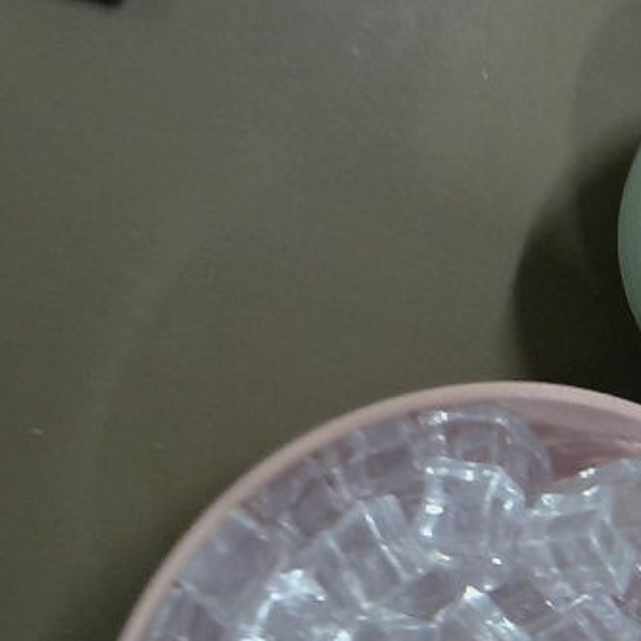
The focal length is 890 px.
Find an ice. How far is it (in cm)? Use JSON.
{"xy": [471, 509], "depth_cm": 23.8}
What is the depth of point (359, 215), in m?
0.30
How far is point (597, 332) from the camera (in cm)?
31.3
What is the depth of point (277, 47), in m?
0.30
